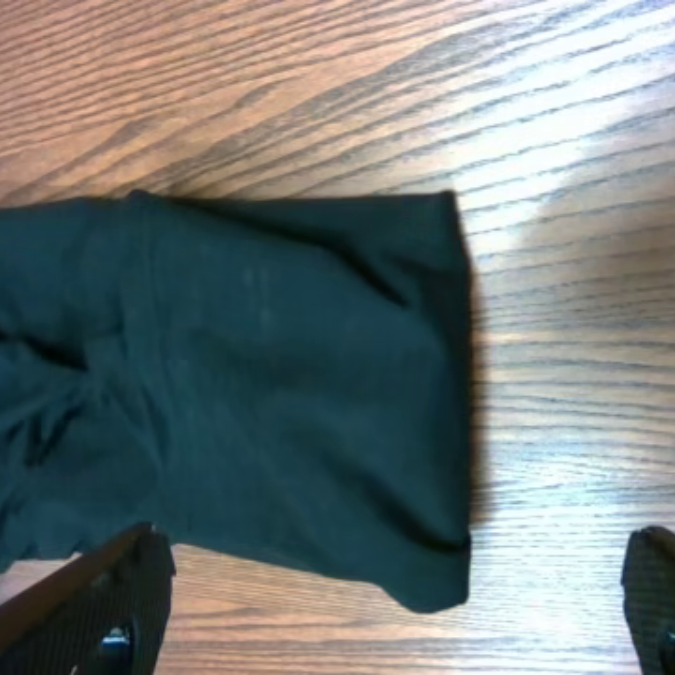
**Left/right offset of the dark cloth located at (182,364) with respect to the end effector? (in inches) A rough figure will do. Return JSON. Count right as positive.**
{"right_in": -4}

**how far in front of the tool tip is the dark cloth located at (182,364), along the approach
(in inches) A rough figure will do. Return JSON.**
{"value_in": 8}

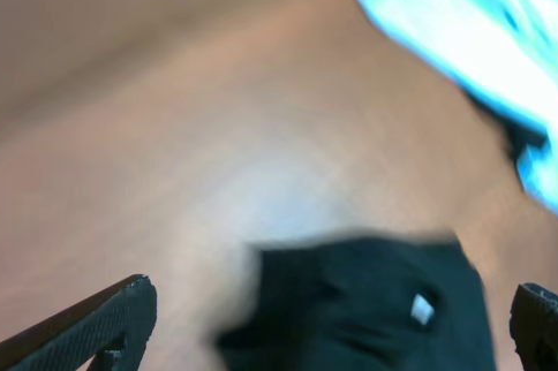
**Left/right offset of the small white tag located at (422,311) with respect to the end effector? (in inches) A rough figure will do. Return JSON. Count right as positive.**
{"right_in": 3}

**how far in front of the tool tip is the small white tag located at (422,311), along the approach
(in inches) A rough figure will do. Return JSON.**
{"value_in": 8}

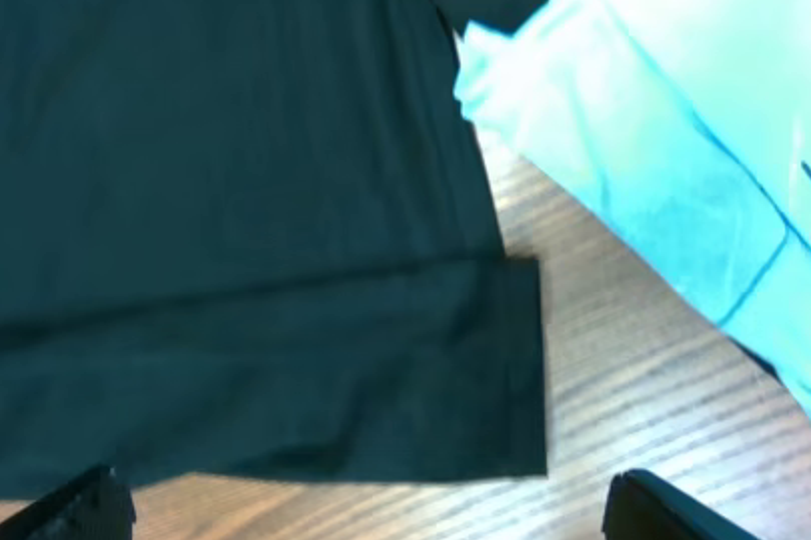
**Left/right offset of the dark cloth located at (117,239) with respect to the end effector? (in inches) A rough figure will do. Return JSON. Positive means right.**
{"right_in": -6}

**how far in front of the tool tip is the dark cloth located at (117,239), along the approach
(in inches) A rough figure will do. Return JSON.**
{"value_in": 10}

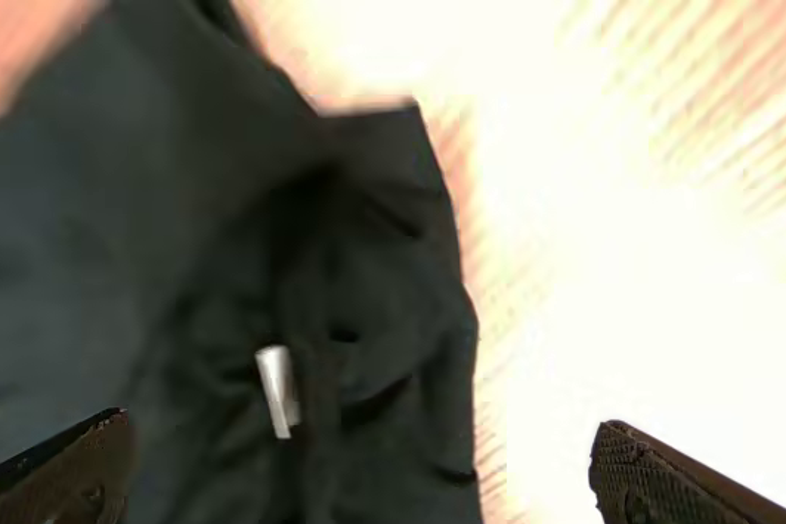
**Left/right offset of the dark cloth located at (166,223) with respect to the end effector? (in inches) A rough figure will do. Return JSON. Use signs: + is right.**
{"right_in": -3}

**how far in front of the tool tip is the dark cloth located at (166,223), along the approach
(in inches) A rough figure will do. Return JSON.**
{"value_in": 4}

